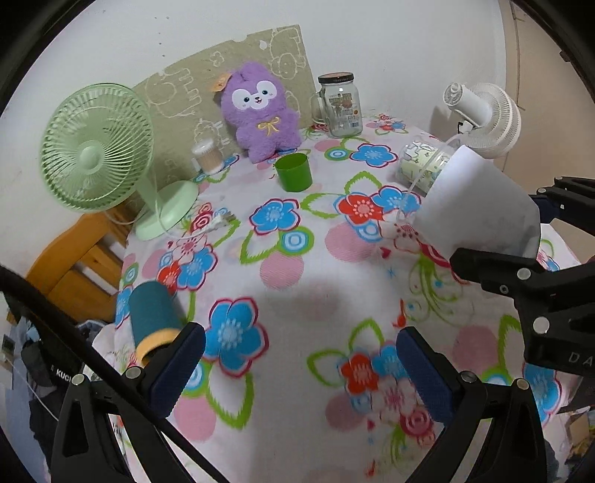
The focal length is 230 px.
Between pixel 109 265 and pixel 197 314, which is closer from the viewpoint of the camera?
pixel 197 314

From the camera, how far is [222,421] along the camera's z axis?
0.573 ft

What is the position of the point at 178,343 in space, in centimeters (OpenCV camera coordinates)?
(-5.4, 3.7, 8.6)

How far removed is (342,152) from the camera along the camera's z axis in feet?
1.310

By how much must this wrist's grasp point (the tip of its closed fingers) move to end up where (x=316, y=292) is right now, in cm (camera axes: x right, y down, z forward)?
(1.8, 0.1, 11.0)

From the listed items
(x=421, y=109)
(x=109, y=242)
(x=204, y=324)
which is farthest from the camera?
(x=421, y=109)

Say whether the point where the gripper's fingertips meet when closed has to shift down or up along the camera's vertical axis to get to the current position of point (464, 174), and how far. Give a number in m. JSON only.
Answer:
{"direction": "up", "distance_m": 0.076}

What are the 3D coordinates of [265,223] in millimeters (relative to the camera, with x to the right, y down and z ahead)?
(-49, -52, 325)

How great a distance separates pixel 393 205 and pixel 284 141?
0.272m

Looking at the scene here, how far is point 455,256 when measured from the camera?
10.2 centimetres

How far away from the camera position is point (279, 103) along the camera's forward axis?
1.256ft

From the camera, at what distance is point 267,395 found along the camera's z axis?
186 millimetres

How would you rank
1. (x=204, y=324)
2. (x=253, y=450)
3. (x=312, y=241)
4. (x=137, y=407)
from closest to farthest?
(x=137, y=407)
(x=253, y=450)
(x=204, y=324)
(x=312, y=241)

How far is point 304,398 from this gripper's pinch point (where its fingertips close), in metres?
0.102

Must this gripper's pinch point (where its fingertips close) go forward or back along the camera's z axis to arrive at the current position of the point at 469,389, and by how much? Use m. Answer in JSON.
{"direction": "back", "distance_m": 0.076}

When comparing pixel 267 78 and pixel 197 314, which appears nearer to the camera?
pixel 197 314

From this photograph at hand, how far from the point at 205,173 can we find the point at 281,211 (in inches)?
11.22

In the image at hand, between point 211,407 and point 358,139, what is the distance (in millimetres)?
518

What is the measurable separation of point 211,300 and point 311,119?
1.633 feet

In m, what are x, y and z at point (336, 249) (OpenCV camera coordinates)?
(0.043, -0.011, 0.267)

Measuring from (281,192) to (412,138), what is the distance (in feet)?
1.015

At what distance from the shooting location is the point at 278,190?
1.207 ft

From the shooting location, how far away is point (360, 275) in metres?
0.239

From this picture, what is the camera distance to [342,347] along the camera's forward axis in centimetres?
19.9

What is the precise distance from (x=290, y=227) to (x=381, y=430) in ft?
0.859

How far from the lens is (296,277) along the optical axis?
0.842 ft
